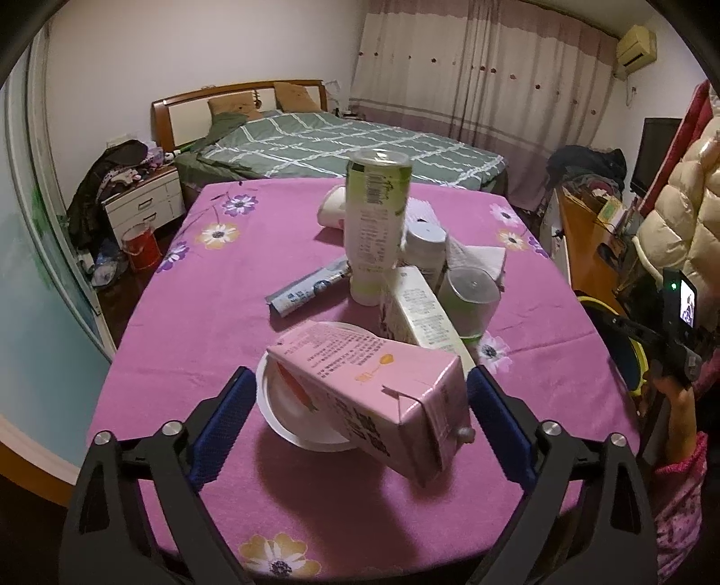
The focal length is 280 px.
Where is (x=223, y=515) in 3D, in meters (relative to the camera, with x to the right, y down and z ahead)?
(-0.093, 0.152, 0.130)

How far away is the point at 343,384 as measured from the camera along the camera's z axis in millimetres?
110

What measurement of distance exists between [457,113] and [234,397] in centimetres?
331.5

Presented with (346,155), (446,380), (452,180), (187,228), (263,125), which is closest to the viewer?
(446,380)

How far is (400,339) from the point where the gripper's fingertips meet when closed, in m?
0.080

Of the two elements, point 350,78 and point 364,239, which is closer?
point 364,239

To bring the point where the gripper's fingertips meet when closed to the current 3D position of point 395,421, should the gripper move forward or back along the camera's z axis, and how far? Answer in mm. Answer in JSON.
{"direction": "back", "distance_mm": 46}

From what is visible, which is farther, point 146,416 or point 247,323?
point 247,323

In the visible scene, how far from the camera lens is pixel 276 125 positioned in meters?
1.837

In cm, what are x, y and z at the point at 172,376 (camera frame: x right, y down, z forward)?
(-17.0, 7.3, 20.5)

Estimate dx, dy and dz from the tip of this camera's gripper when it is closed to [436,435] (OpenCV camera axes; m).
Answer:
(0.030, 0.018, -0.037)

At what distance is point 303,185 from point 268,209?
9.5 cm

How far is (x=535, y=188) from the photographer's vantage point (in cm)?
232.1

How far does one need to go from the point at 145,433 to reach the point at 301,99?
113.89 inches

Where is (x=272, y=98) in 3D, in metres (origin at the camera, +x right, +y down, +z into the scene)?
(-0.802, -1.883, 2.048)

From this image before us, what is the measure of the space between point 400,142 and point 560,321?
1.826 metres

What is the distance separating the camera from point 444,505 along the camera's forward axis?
0.150 metres

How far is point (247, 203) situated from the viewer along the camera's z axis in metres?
0.437

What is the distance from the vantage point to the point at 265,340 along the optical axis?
24.9 cm

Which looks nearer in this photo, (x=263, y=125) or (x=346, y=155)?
(x=346, y=155)

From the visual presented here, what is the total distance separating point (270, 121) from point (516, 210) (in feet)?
8.371

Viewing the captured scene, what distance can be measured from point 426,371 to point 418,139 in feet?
7.416

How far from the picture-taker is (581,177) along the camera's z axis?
1.475 m

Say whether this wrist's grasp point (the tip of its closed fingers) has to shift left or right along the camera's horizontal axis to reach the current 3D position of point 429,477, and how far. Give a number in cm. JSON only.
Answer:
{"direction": "right", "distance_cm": 3.2}

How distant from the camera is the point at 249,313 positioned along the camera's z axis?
0.271 m

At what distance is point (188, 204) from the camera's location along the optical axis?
161.9cm

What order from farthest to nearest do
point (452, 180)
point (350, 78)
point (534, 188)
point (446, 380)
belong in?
1. point (350, 78)
2. point (534, 188)
3. point (452, 180)
4. point (446, 380)
